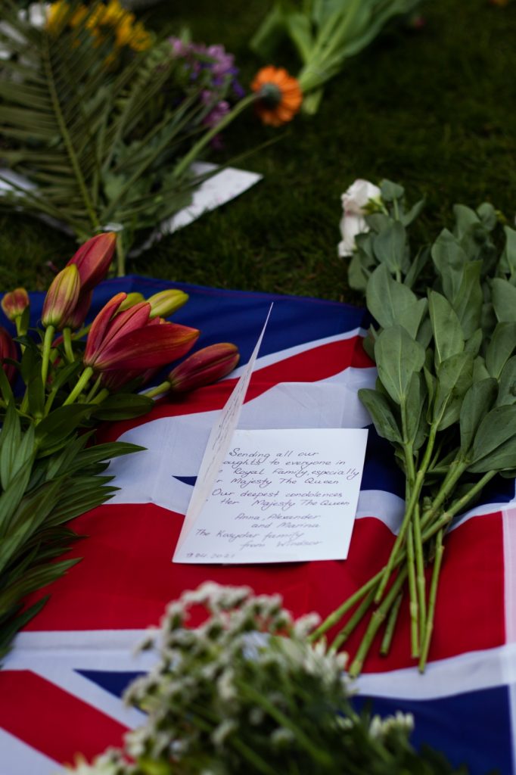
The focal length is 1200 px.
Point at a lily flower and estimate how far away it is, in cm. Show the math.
Location: (134, 340)
Endpoints: (88, 340), (197, 336)
Span in pixels = sqrt((197 - 88)^2 + (340 - 336)^2) = 109 px
Physical span ≈ 8.0 cm
Distance from the camera = focal length * physical span / span in pixels = 1200 * 8.0 / 109 = 88.1 cm
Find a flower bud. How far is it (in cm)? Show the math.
Location: (203, 367)
Endpoints: (170, 385), (237, 350)
Span in pixels = sqrt((237 - 170)^2 + (385 - 350)^2) = 76 px
Physical span ≈ 6.1 cm
Distance from the camera = focal length * physical span / span in pixels = 1200 * 6.1 / 76 = 96.3 cm
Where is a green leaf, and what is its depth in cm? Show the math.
Location: (397, 360)
Endpoints: (396, 325), (398, 403)
Span in pixels = sqrt((398 - 396)^2 + (403 - 325)^2) = 78 px
Physical span ≈ 5.8 cm
Distance from the camera = focal length * physical span / span in pixels = 1200 * 5.8 / 78 = 89.2 cm
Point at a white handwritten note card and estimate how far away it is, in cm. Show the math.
Location: (281, 499)
Endpoints: (173, 558), (364, 451)
Span in pixels = sqrt((364 - 173)^2 + (558 - 451)^2) = 219 px
Physical span ≈ 16.1 cm
Distance from the camera = focal length * physical span / span in pixels = 1200 * 16.1 / 219 = 88.2 cm
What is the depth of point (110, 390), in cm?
90.8
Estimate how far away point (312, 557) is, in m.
0.839
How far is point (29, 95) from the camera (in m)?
1.311
